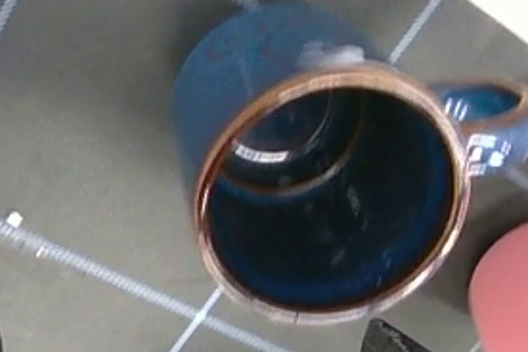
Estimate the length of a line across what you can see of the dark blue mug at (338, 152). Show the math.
True span ~ 6.3 cm
Edge pixels: (275, 317), (374, 60)
Span in pixels = sqrt((374 - 275)**2 + (317 - 60)**2) = 275 px
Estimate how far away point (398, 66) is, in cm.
23.8
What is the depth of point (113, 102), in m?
0.234
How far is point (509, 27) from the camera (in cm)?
23.7
